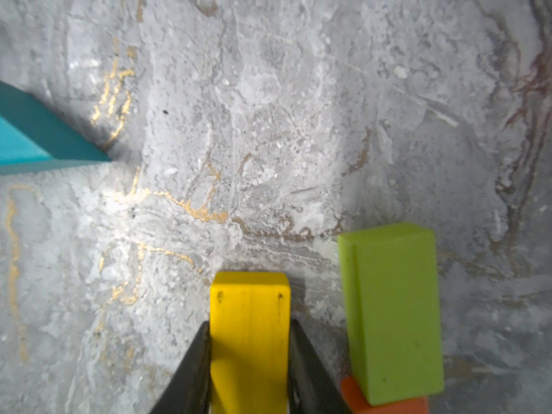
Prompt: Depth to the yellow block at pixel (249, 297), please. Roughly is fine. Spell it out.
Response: eight centimetres

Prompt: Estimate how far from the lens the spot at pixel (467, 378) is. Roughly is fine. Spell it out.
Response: twelve centimetres

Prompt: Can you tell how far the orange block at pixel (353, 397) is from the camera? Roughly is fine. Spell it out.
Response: ten centimetres

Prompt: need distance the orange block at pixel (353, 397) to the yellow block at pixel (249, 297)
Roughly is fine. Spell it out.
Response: six centimetres

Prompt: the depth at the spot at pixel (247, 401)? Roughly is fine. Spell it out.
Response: eight centimetres

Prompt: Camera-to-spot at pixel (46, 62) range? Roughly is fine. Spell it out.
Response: seven centimetres

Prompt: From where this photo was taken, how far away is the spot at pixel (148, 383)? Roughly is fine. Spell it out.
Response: nine centimetres

